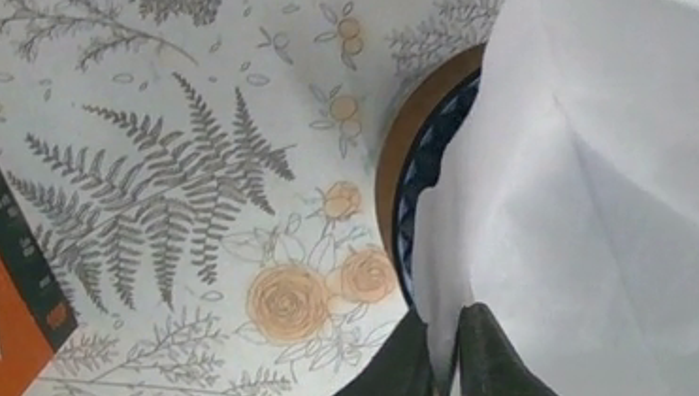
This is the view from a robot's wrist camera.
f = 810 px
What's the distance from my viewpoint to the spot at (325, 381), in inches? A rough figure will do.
Looks like 16 inches.

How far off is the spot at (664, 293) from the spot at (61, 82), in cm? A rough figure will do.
Roughly 31 centimeters.

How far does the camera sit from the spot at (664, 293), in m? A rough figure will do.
About 0.15 meters from the camera.

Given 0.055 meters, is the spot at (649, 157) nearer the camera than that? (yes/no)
no

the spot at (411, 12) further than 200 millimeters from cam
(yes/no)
yes

